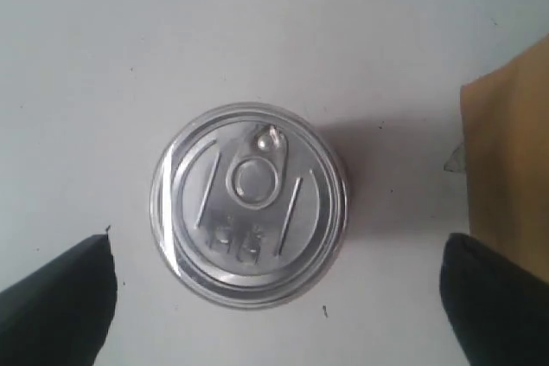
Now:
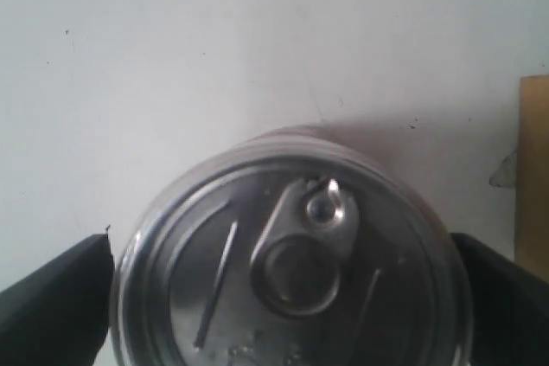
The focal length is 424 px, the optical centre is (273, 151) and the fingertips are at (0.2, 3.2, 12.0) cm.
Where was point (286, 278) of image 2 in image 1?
[248, 183]
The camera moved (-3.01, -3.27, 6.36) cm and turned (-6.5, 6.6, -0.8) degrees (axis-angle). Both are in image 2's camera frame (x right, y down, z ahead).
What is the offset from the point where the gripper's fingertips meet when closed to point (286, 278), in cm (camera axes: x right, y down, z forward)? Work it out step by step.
Match in image 1: (248, 183)
Lens distortion: small
With the camera's turn undone = (248, 183) rotated by (6.5, -6.6, 0.8) degrees = (198, 134)
Disparity in y = 134 - 278 = -144 px
Pixels from centre = 134 - 151 = -17 px
Depth = (focal length * move down - pixels from centre * move ahead) / disparity = (424 * (-3.27) - (-17) * 6.36) / (-144) = (-1386.48 - (-108.12)) / (-144) = -1278.36 / (-144) = 8.9 cm
Right of the camera = (x - centre x) * depth / focal length = (286 - 273) * 8.9 / 424 = 0.3 cm
Down from the camera = (y - centre y) * depth / focal length = (278 - 151) * 8.9 / 424 = 2.7 cm
Offset = (right, down, depth) - fingertips = (0.3, 2.7, 8.9) - (0.2, 3.2, 12.0) = (0.1, -0.5, -3.1) cm
Between the fingers? maybe
